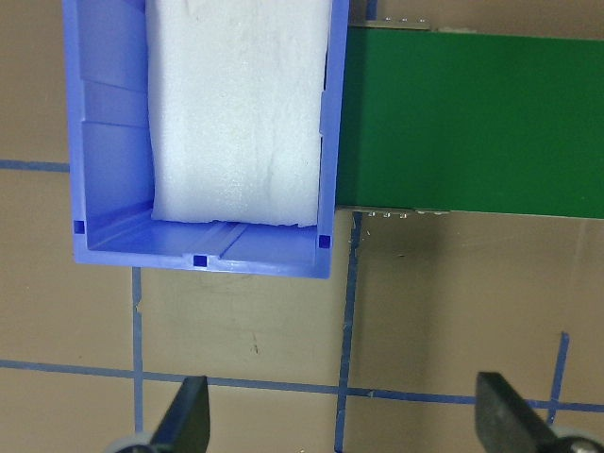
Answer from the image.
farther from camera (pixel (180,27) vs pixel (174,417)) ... pixel (180,27)
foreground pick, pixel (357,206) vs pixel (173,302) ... pixel (357,206)
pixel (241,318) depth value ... 49.4 centimetres
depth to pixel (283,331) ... 49.5 centimetres
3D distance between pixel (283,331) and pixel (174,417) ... 38.2 centimetres
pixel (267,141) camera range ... 42.2 centimetres
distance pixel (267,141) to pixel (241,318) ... 20.3 centimetres
